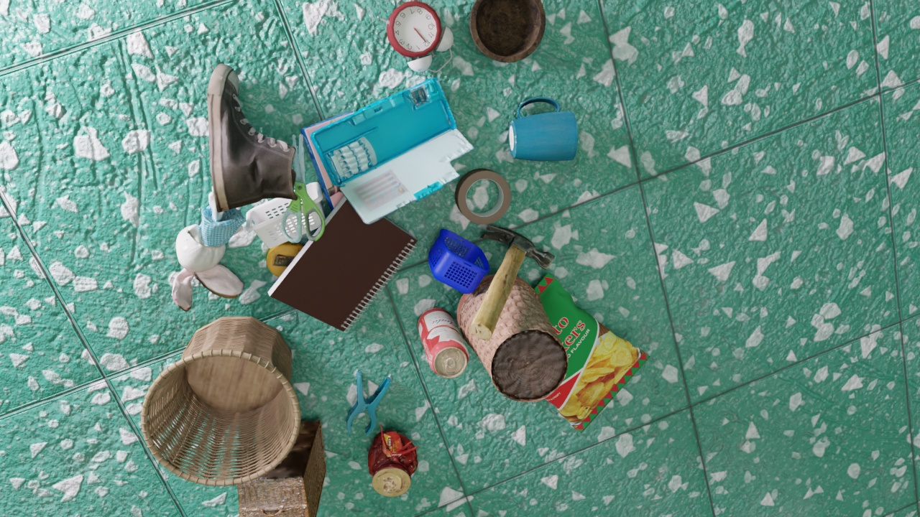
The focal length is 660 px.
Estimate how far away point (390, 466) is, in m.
1.161
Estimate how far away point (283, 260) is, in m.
1.094
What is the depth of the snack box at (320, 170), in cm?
107.0
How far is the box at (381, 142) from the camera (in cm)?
105.0
